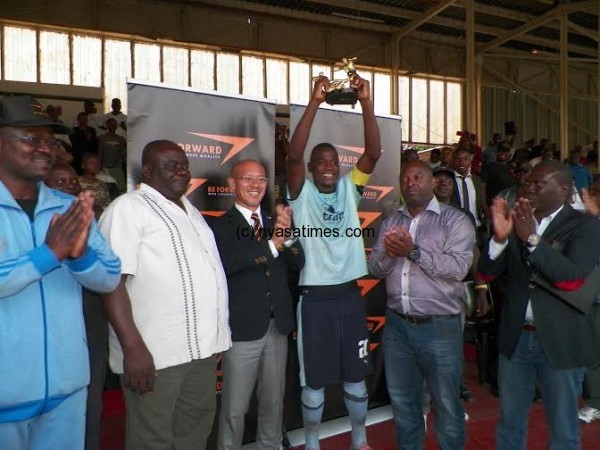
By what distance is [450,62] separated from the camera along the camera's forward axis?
62.3 ft

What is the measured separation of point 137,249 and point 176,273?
0.19 metres

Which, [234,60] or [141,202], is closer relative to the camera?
[141,202]

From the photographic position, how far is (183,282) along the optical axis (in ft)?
7.98

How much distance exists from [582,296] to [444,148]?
239 inches

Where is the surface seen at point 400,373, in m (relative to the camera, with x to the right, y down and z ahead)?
(0.57, 0.84, 3.19)

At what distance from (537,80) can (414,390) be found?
2013cm

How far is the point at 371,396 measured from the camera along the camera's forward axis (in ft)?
14.0

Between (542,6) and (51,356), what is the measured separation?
56.2ft

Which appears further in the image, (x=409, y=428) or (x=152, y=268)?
(x=409, y=428)

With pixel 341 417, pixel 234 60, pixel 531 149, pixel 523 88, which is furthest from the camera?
pixel 523 88

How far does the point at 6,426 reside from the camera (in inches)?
72.1

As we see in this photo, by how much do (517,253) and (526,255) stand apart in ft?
0.52

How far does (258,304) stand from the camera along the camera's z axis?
118 inches

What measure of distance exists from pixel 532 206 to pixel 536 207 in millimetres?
31

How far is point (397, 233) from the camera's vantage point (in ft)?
9.61

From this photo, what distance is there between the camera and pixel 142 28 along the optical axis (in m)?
13.8

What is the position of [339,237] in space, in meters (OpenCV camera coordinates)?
(0.23, 0.07, 3.36)

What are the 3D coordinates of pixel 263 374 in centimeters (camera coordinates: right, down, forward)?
(-20, 83, 315)

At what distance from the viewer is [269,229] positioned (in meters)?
3.21

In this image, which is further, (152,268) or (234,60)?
(234,60)

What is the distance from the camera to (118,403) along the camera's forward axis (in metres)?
4.61

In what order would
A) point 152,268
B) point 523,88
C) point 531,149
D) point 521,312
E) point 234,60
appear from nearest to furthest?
point 152,268, point 521,312, point 531,149, point 234,60, point 523,88
